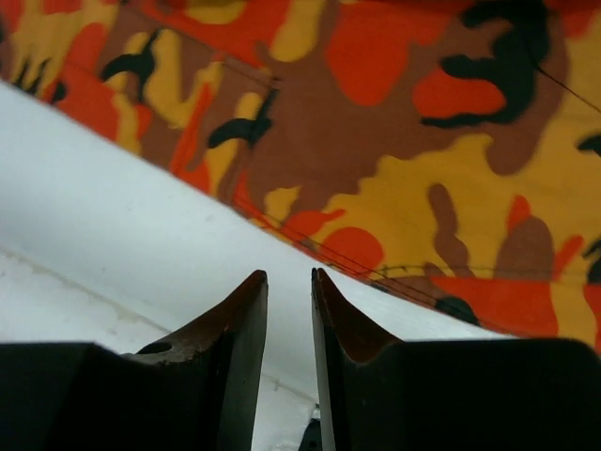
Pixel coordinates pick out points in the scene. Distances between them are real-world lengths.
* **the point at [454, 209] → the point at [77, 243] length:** 0.352 m
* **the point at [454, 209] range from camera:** 0.262 m
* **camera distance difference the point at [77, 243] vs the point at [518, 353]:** 0.338 m
